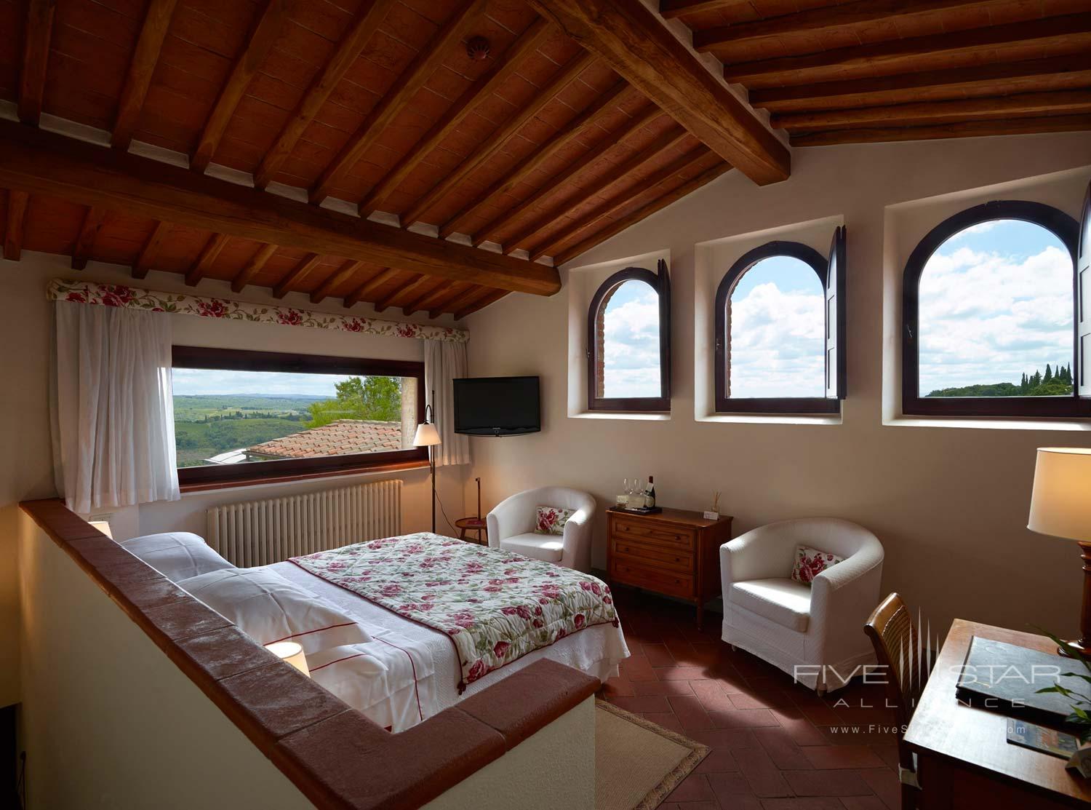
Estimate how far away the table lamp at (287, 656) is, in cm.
172.9
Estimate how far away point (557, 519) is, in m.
4.66
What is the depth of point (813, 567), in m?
3.32
